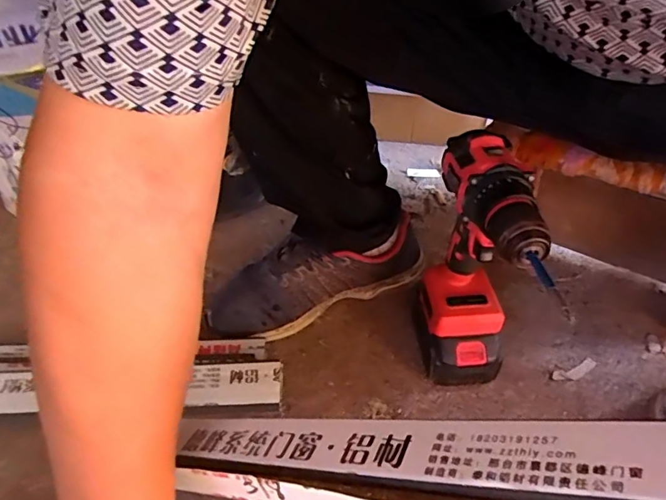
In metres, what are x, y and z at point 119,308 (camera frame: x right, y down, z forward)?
(-0.103, 0.028, 0.236)

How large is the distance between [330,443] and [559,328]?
0.437 m

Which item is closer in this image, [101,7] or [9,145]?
[101,7]

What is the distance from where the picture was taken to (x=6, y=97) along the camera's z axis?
0.605m

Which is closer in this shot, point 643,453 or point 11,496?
point 643,453

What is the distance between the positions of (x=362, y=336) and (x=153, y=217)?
379mm

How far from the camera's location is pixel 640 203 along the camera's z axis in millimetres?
597

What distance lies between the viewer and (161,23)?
18.8 centimetres

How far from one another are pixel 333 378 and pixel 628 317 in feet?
1.203

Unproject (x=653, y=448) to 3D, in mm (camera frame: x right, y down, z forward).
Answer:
(107, 67, 163)

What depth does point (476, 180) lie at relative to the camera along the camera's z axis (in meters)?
0.389

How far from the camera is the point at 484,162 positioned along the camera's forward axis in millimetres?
398

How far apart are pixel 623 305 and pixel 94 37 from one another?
62.7 centimetres

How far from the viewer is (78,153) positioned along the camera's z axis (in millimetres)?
219

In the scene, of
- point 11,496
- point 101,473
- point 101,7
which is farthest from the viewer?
point 11,496

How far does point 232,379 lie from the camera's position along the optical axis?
48.0cm

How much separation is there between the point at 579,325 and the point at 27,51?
74.2 cm

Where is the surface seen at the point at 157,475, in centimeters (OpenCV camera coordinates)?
(-9.7, 12.5, 26.9)

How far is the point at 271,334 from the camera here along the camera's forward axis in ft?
1.844

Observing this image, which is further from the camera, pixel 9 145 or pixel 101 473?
pixel 9 145

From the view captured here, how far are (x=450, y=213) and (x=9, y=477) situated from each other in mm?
635

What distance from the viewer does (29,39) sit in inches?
22.80

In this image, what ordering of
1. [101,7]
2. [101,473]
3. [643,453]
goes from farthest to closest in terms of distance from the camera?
[101,473], [101,7], [643,453]
